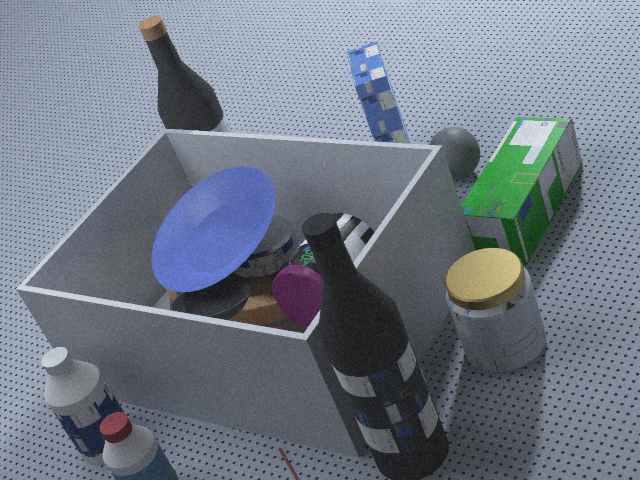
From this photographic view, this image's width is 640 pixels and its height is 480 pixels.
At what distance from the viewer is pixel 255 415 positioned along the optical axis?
1303 mm

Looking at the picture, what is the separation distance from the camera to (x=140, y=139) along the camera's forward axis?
1.915 metres

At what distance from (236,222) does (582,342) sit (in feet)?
1.358

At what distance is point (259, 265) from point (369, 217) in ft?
0.490

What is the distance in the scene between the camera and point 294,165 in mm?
1467

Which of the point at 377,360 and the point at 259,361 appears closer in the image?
the point at 377,360

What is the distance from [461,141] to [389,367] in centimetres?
48.3

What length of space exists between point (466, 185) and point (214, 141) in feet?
1.052

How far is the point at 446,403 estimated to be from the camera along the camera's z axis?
4.182ft

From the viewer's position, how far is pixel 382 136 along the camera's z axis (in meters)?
1.527

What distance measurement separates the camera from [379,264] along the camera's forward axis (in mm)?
1250

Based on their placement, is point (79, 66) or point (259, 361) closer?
point (259, 361)

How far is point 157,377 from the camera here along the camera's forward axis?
1356mm

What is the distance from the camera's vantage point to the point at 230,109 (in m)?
1.898

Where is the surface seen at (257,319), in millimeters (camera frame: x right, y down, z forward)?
(-69, 88, 1373)

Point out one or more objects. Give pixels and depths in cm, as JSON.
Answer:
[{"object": "plate", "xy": [213, 229], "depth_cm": 143.7}]

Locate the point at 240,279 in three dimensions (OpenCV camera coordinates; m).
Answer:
(-0.092, 0.046, 1.432)
